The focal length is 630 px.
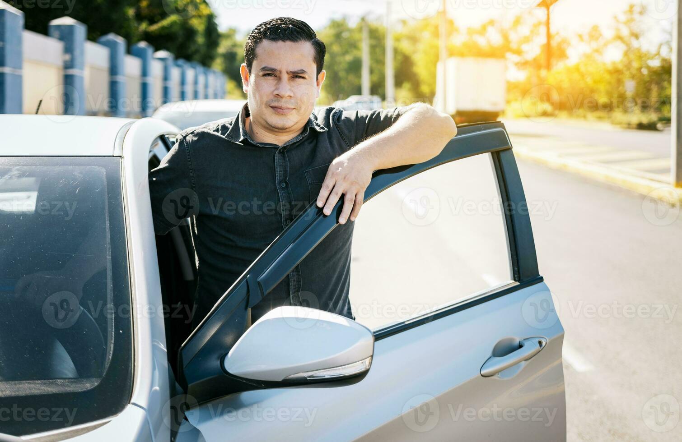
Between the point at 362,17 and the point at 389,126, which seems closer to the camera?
the point at 389,126

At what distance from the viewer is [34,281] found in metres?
1.61

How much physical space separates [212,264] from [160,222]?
215 millimetres

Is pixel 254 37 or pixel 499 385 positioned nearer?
pixel 499 385

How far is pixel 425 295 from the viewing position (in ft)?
16.6

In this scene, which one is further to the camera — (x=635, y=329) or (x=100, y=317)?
(x=635, y=329)

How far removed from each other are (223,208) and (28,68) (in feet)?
42.5

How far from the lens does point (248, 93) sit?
2.32 metres

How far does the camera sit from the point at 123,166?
1787mm

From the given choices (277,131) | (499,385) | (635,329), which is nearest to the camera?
(499,385)

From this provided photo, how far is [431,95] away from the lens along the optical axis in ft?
258

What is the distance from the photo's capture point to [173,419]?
4.70ft

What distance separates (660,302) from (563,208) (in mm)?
4893

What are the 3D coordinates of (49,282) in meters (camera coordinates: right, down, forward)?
(-0.75, 0.16, 1.61)

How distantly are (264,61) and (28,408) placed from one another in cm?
137

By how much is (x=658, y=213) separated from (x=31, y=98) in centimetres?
1250

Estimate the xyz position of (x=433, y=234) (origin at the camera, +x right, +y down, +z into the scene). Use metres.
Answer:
(1.20, 0.17, 8.12)

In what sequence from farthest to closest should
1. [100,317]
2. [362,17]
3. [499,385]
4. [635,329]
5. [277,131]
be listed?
[362,17]
[635,329]
[277,131]
[499,385]
[100,317]

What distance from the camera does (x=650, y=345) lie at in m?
4.55

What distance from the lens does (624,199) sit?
11227 millimetres

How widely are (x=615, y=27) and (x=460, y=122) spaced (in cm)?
3376

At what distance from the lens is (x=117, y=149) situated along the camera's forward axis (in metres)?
1.83

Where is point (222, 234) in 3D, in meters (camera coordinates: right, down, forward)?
(-0.38, 0.04, 2.01)
